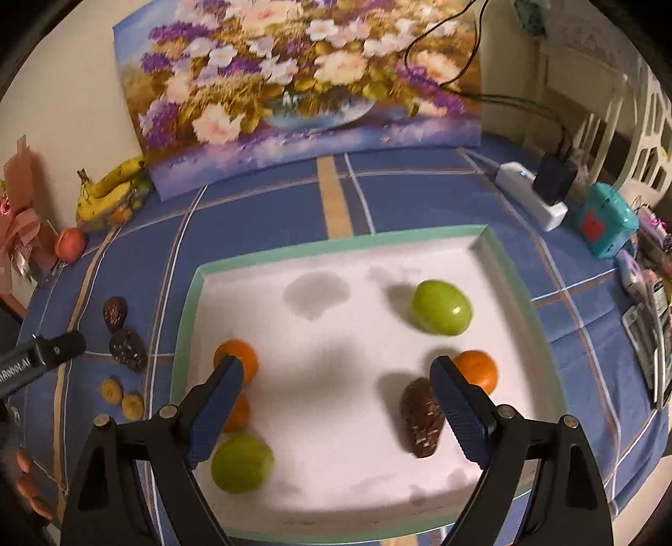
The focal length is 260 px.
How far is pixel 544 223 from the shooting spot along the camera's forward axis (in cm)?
24.7

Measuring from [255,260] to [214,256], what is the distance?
74 mm

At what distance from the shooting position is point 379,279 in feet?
0.75

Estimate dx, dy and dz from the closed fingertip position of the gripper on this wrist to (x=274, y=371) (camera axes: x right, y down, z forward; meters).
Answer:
(-0.048, 0.029, 0.063)

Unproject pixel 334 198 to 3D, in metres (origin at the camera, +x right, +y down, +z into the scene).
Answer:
(0.000, -0.107, 0.294)

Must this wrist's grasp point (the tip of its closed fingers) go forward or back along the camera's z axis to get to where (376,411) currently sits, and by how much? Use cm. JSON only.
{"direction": "forward", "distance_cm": 3.8}

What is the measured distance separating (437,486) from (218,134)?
490 mm

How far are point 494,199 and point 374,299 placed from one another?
23.0 centimetres

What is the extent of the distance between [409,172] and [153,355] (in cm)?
38.5

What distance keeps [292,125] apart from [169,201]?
9.72 inches

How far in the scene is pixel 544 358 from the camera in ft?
0.49

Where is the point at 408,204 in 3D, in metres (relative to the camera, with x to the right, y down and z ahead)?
(0.085, -0.097, 0.279)

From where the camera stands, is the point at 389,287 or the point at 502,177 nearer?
the point at 389,287

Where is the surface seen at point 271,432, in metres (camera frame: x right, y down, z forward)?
(-0.047, 0.106, 0.165)

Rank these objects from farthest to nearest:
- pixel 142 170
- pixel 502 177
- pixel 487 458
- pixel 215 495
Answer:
pixel 142 170
pixel 502 177
pixel 215 495
pixel 487 458

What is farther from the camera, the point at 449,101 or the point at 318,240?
the point at 449,101

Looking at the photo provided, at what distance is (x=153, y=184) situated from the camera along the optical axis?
1.315 ft

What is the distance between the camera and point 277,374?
0.19 m

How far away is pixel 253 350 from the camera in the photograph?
18.6cm

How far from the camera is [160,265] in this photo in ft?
0.90

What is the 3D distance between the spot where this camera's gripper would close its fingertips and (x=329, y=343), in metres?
0.07

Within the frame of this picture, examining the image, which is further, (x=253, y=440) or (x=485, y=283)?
(x=485, y=283)

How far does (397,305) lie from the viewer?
21.4 cm

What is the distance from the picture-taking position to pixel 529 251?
226 mm

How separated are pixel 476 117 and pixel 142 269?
572mm

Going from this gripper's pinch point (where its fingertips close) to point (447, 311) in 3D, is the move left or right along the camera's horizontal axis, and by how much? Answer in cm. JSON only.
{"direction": "right", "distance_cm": 7.9}

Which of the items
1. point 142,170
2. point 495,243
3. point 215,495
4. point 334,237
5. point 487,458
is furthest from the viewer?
point 142,170
